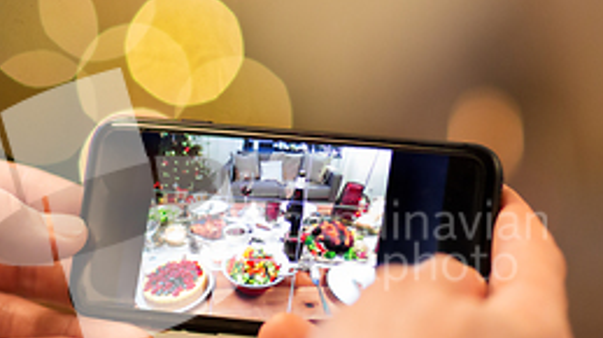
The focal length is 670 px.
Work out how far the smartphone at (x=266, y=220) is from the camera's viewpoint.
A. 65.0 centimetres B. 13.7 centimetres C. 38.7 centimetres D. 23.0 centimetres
D
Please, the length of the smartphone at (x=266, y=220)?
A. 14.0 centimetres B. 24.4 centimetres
A
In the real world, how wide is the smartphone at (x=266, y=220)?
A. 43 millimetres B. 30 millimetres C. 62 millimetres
C
